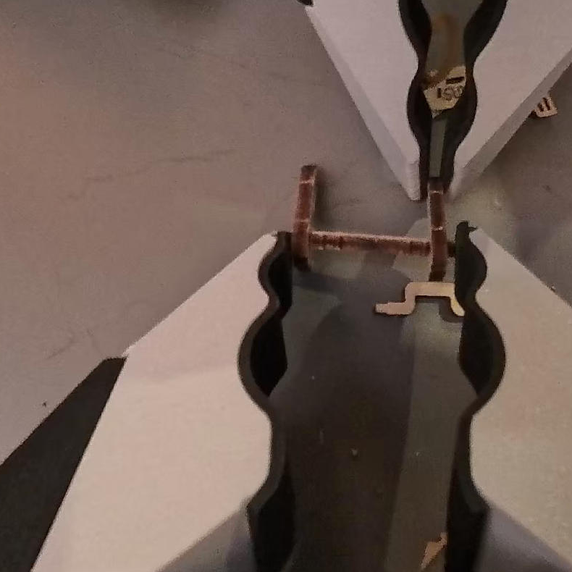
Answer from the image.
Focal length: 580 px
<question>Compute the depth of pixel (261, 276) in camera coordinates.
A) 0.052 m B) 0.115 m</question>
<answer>B</answer>
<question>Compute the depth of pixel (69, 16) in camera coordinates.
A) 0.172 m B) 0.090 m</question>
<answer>A</answer>
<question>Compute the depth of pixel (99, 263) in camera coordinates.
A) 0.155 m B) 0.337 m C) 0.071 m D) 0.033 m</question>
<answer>A</answer>
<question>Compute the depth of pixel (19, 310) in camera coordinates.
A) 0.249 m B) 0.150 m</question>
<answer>B</answer>
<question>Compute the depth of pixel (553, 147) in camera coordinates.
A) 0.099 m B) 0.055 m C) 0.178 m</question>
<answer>C</answer>
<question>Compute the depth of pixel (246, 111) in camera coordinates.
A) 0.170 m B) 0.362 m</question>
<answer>A</answer>
